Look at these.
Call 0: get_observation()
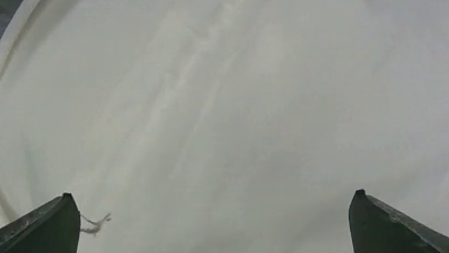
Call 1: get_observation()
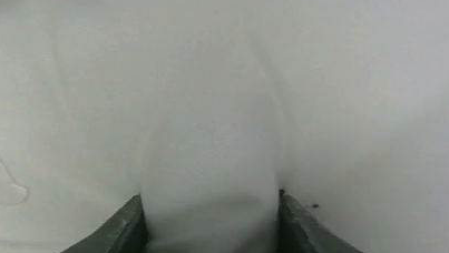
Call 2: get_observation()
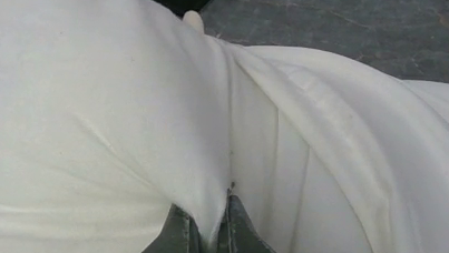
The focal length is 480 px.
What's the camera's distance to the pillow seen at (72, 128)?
165 mm
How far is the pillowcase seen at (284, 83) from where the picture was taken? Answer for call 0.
221 mm
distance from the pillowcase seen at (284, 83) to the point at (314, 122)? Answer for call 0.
23 mm
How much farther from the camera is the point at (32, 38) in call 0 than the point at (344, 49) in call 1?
127 mm
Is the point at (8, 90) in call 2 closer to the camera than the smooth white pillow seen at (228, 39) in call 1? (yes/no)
no
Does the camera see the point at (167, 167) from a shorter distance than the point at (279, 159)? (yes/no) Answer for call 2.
yes
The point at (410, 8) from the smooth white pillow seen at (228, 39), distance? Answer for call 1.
61 mm
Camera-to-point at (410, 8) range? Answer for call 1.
158 mm
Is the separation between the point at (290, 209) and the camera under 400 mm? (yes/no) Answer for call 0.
yes
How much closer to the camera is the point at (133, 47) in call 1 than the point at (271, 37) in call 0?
87 mm
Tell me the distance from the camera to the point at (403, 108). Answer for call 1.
153 mm
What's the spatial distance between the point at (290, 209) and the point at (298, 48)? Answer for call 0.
75 mm
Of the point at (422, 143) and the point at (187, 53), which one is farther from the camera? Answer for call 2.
the point at (422, 143)
